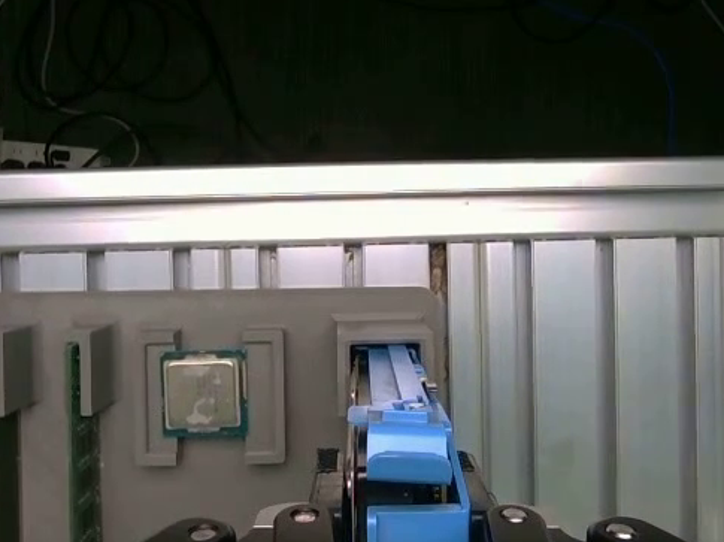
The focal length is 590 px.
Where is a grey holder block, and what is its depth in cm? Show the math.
Location: (266, 448)
Edges: (263, 328), (265, 463)
Size in pixels = sqrt((265 - 263)**2 + (463 - 328)**2) = 135 px
Actual size ~ 5.9 cm
Distance = focal length * actual size / size in pixels = 590 * 5.9 / 135 = 25.8 cm
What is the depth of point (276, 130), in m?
1.09
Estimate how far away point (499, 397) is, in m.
0.28
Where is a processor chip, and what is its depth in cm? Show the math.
Location: (203, 391)
Edges: (202, 350), (204, 436)
Size in pixels = sqrt((204 - 202)**2 + (436 - 350)**2) = 86 px
Actual size ~ 3.7 cm
Distance = focal length * actual size / size in pixels = 590 * 3.7 / 86 = 25.4 cm
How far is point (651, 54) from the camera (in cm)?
111.6
